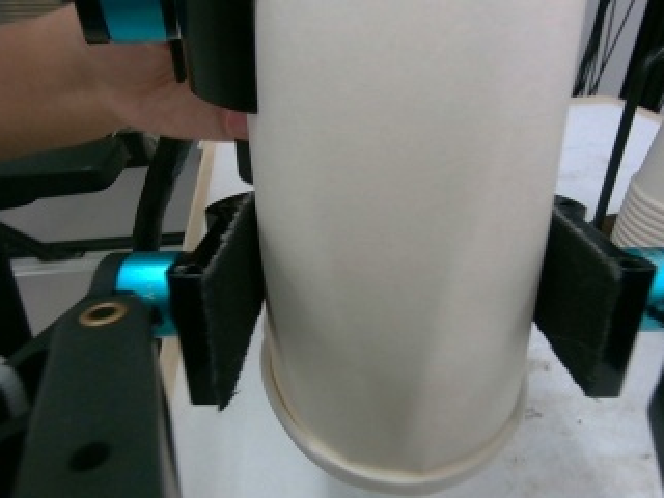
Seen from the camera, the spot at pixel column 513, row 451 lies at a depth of 186 mm.
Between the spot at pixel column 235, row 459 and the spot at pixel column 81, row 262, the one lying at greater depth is the spot at pixel column 81, row 262.
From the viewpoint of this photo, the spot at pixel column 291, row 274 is 83 mm away.
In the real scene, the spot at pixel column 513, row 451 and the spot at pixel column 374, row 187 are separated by 165 mm, point to point.
